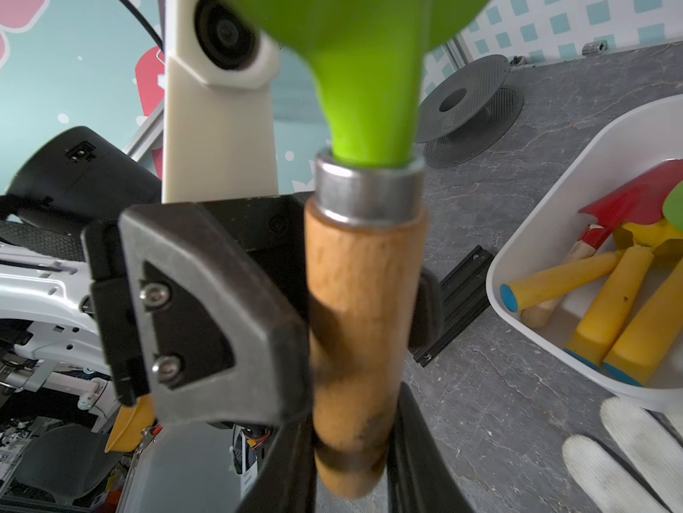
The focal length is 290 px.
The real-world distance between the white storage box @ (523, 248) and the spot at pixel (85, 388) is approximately 1.42 m.
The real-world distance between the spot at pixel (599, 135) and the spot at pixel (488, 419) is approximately 0.29 m.
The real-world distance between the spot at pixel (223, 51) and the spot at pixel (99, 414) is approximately 1.41 m.
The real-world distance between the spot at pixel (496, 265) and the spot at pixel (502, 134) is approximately 0.30 m.
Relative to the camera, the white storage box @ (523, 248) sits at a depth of 0.29 m.
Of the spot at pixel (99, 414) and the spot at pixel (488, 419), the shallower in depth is the spot at pixel (488, 419).
